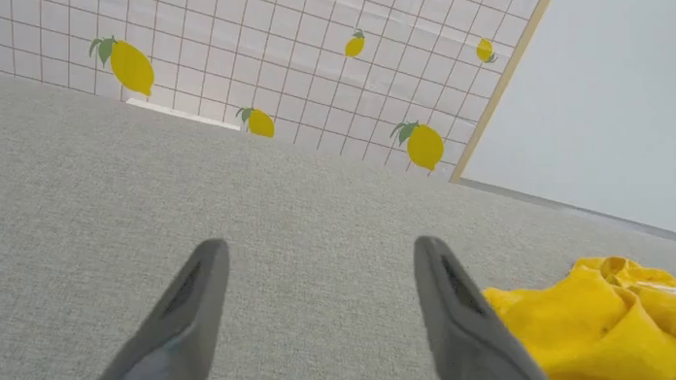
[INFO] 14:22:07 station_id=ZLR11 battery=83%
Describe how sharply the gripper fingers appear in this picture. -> The gripper fingers look blurry and out of focus.
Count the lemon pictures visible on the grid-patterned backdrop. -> There are five lemon pictures on the backdrop.
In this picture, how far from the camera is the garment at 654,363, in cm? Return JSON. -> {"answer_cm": 22.2}
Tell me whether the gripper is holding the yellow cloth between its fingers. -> No, the yellow cloth is off to the right and not between the fingers.
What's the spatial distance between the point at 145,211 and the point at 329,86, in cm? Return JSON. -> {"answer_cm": 68.5}
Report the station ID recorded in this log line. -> The station ID is ZLR11.
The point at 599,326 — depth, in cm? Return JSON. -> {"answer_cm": 23.4}
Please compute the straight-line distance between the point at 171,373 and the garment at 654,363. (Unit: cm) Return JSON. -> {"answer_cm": 23.5}
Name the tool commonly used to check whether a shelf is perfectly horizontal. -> A spirit level is commonly used for that.
